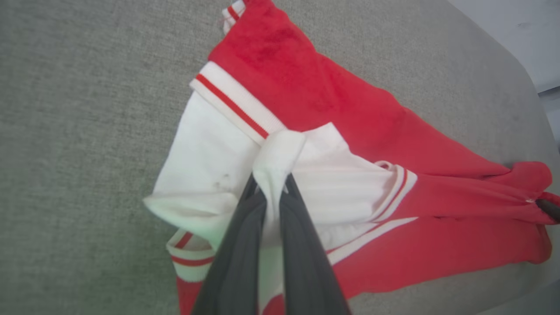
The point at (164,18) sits 13.1 cm from the camera.
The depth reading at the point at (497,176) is 22.5 cm.
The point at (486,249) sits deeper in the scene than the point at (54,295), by 13.0 cm.
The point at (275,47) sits 14.5 cm from the camera.
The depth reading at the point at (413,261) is 17.5 cm.
